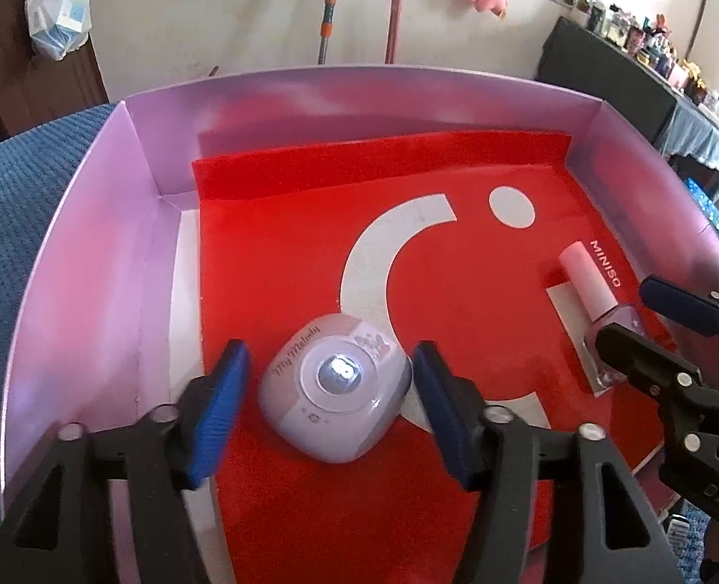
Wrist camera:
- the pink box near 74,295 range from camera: 0.083 m
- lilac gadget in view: yes
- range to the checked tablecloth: not in this picture
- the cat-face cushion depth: not found
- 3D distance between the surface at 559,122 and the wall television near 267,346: not in view
